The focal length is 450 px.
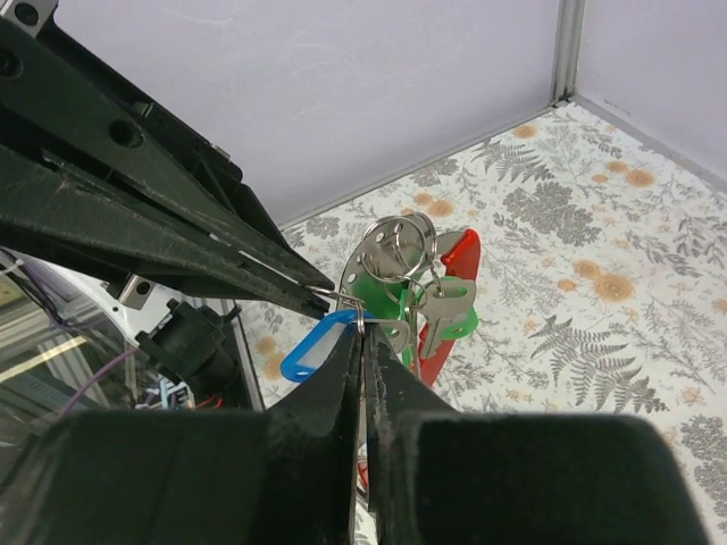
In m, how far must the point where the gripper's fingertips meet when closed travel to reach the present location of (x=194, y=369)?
0.410

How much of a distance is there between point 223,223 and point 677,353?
1.770ft

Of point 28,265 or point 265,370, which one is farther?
point 28,265

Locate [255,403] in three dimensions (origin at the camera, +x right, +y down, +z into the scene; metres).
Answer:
(-0.144, 0.162, 0.568)

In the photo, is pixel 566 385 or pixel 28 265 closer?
pixel 566 385

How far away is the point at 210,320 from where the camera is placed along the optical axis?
1.676ft

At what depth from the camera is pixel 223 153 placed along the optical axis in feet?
0.625

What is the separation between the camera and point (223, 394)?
1.887 feet

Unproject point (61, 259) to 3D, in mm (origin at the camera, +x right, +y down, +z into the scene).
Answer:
(-113, -7, 163)

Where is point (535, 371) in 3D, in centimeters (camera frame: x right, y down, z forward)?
(19.6, 11.0, 51.7)

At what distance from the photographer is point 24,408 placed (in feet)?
2.312

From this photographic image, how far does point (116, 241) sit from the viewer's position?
13.5cm

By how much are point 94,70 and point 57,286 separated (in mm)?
739

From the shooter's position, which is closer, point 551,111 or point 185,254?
point 185,254

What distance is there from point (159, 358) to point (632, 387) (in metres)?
0.513

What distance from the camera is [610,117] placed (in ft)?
2.548

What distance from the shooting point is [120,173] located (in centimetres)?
13.4

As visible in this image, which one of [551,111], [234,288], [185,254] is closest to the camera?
[185,254]

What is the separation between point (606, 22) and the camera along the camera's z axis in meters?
0.725

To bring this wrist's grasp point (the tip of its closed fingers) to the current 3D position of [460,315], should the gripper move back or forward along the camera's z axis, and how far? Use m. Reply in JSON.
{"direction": "forward", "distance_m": 0.035}

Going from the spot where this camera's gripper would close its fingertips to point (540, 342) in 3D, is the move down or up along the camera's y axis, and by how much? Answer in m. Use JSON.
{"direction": "down", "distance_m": 0.060}

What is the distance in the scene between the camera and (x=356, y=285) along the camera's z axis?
6.11 inches

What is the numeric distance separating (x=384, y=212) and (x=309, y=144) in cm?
17.5

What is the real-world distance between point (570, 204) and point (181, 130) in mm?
628

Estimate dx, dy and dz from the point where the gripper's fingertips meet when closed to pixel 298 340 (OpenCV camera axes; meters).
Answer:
(-0.095, 0.068, 0.468)

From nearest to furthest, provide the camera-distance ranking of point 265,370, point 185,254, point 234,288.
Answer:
point 185,254
point 234,288
point 265,370

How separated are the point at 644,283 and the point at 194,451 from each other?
2.100 feet
